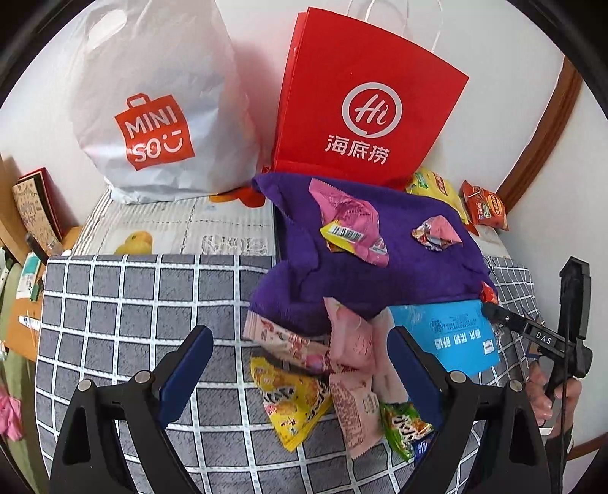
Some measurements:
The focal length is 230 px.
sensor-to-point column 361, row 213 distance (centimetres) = 24.6
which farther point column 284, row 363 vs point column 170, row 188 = point column 170, row 188
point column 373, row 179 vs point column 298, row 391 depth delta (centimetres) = 19.6
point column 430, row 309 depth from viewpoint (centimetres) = 19.6
